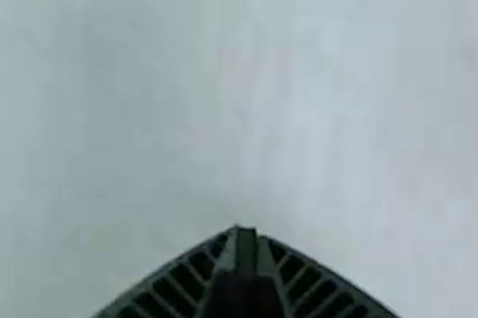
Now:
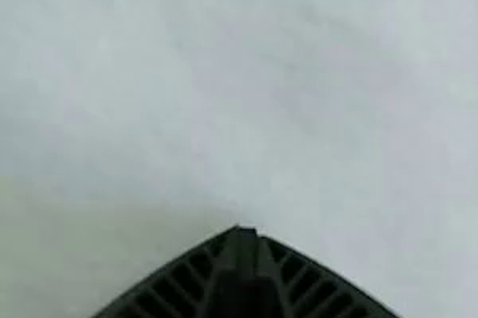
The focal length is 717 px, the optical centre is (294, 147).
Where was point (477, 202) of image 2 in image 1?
out of view
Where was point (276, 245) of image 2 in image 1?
on the gripper
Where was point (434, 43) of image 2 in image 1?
out of view
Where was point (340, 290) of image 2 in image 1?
on the gripper
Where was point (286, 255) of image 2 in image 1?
on the gripper
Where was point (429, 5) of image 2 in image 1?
out of view
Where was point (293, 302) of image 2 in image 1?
on the gripper
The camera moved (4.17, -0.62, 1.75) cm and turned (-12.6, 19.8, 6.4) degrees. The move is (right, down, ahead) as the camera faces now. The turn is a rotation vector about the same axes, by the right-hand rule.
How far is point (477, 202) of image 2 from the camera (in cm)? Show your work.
Match in image 1: out of view, so can't triangulate
Depth ~ 12.9 cm
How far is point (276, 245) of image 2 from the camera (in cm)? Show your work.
Match in image 1: it moves with the camera, so can't triangulate
Depth ~ 11.9 cm
